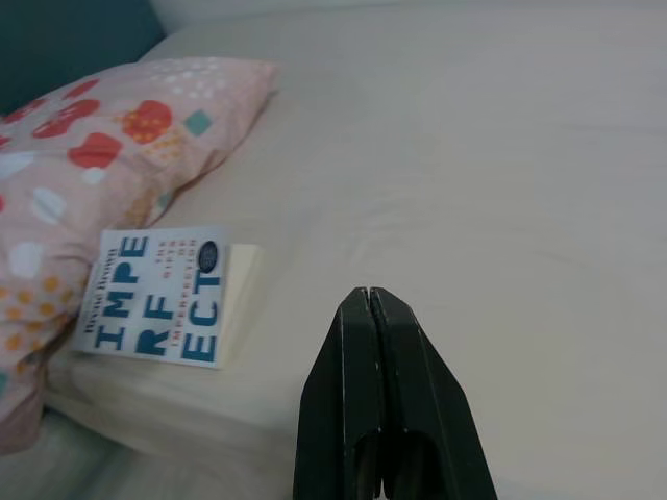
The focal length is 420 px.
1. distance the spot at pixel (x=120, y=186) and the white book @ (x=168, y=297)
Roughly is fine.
17 centimetres
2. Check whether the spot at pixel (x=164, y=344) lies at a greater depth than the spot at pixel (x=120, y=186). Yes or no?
no
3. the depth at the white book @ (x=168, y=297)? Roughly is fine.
45 centimetres
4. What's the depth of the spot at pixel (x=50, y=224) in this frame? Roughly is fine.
48 centimetres
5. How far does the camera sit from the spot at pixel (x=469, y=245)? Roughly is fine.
42 centimetres
